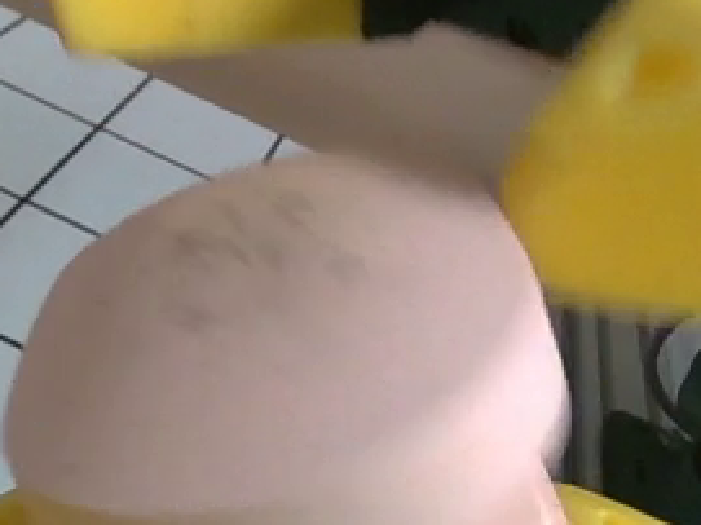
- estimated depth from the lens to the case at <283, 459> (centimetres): 6.3
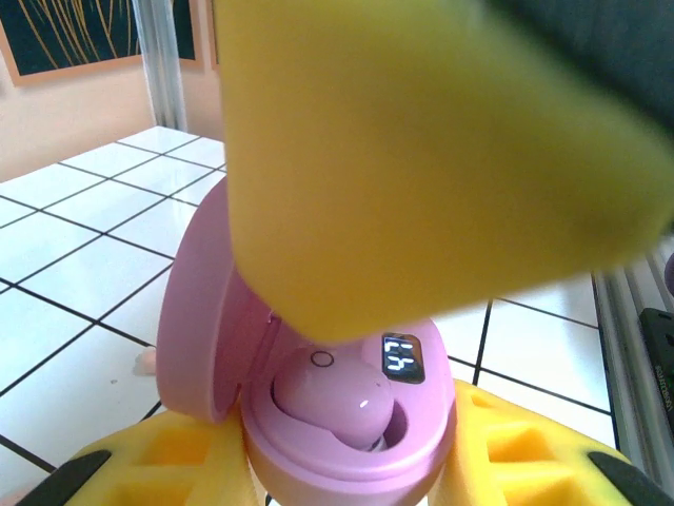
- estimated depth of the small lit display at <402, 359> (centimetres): 8.3
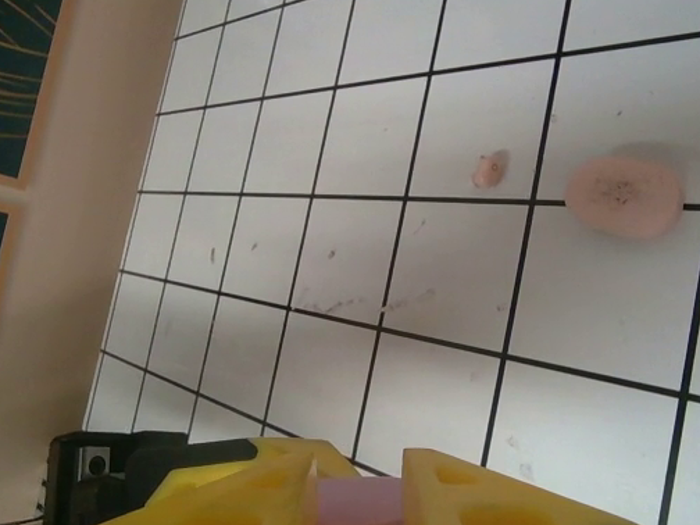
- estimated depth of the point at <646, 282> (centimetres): 30.1
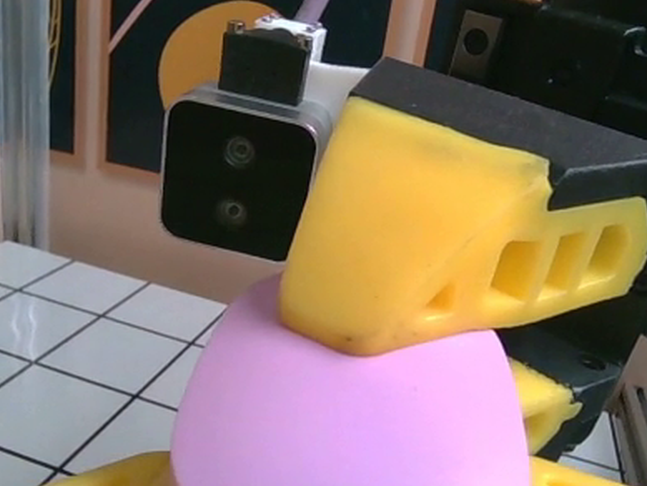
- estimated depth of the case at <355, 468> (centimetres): 6.6
